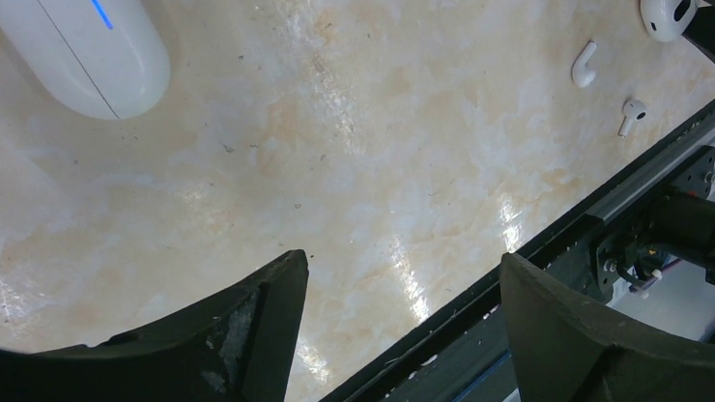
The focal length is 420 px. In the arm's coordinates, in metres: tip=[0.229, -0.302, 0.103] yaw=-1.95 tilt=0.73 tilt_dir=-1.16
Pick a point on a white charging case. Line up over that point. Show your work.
White charging case: pixel (668, 2)
Spot straight below the gripper: (308, 193)
Error right in the picture ≈ 0.267 m
Error up in the picture ≈ 0.103 m
Picture right, in the arm's axes = (cos(yaw), sin(yaw)) = (cos(-1.95), sin(-1.95)) = (-0.370, -0.929)
Picture up, in the arm's axes = (-sin(yaw), cos(yaw)) = (0.929, -0.370)
Move = error right · picture right + error up · picture up = 0.267 · (-0.370, -0.929) + 0.103 · (0.929, -0.370) = (-0.003, -0.286) m
Goal = tip + move = (0.229, -0.302) + (-0.003, -0.286) = (0.226, -0.588) m
Distance to move = √((-0.003)² + (-0.286)²) = 0.286 m
Lined up before moving (within 0.02 m)? 0.286 ≥ 0.02, so no
